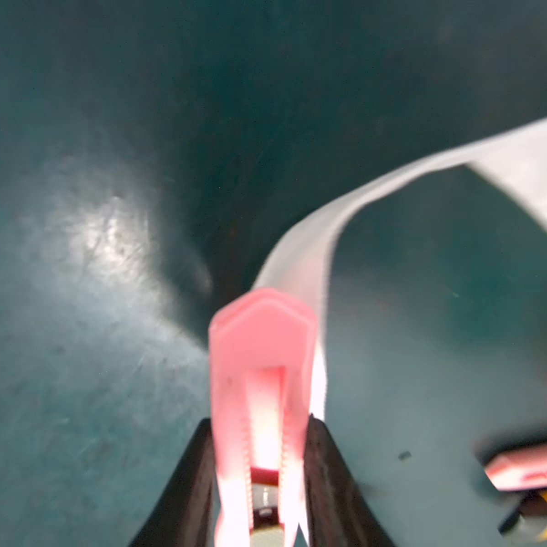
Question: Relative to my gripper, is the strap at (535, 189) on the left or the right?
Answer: right

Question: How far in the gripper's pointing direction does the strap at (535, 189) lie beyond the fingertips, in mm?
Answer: 34

